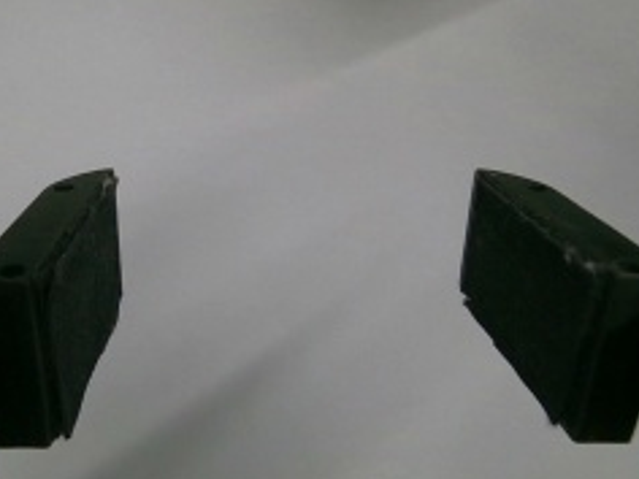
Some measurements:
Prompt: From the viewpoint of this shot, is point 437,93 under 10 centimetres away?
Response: No.

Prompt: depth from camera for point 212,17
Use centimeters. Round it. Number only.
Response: 21

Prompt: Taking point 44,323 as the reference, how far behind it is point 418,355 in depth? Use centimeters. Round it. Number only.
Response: 10

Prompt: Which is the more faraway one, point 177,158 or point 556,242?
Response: point 177,158

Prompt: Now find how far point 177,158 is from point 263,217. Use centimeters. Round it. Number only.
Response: 3

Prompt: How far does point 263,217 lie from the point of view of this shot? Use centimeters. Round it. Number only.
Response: 18

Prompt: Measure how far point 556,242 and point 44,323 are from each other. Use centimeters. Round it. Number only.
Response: 7

